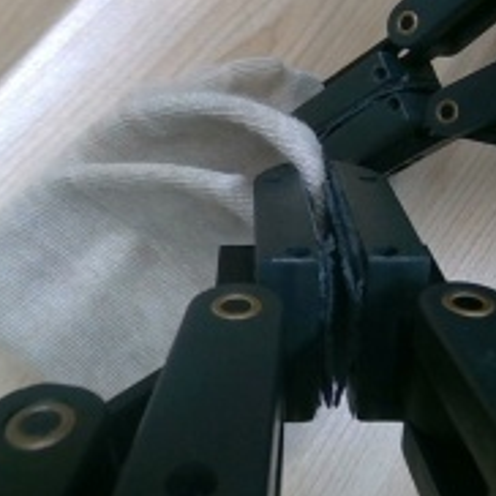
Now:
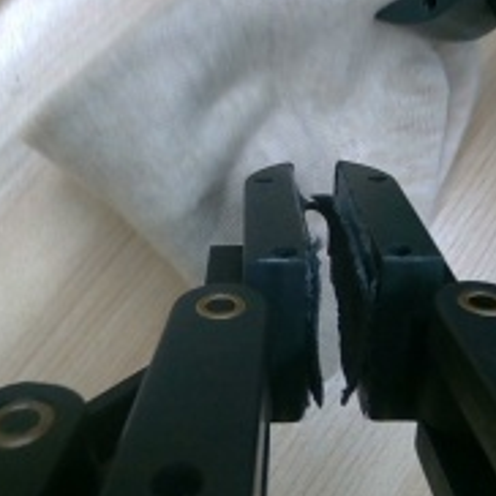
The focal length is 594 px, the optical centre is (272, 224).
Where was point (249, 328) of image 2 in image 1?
on the gripper
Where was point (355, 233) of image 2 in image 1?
on the gripper
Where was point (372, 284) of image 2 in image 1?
on the gripper
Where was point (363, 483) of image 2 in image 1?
out of view
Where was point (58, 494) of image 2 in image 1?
on the gripper
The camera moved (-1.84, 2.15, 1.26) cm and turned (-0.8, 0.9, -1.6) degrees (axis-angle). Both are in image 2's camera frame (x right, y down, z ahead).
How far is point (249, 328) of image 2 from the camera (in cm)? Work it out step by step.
In image 1: it moves with the camera, so can't triangulate
Depth ≈ 6.6 cm
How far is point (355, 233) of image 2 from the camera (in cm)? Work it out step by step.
In image 1: it moves with the camera, so can't triangulate
Depth ≈ 8.6 cm
